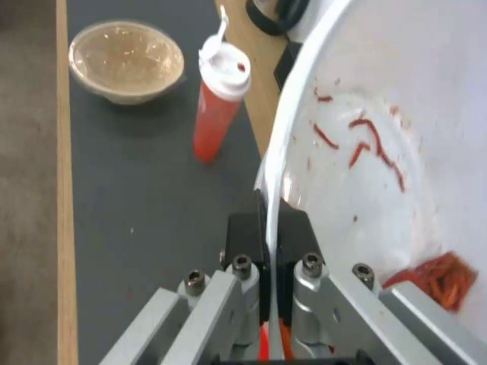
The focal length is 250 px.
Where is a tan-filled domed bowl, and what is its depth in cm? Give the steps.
Position in the image: (126, 61)
Opposite edges: (107, 98), (143, 24)
Span in pixels = sqrt((143 - 107)^2 + (98 - 24)^2) = 82 px
Physical span ≈ 16.9 cm
Distance from the camera = focal length * physical span / span in pixels = 250 * 16.9 / 82 = 51.5 cm
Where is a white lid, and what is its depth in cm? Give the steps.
Position in the image: (225, 72)
Opposite edges: (208, 87), (248, 59)
Span in pixels = sqrt((248 - 208)^2 + (87 - 59)^2) = 49 px
Physical span ≈ 8.5 cm
Distance from the camera = focal length * physical span / span in pixels = 250 * 8.5 / 49 = 43.4 cm
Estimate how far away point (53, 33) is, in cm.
139.4
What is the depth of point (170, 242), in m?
0.46
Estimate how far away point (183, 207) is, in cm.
49.7
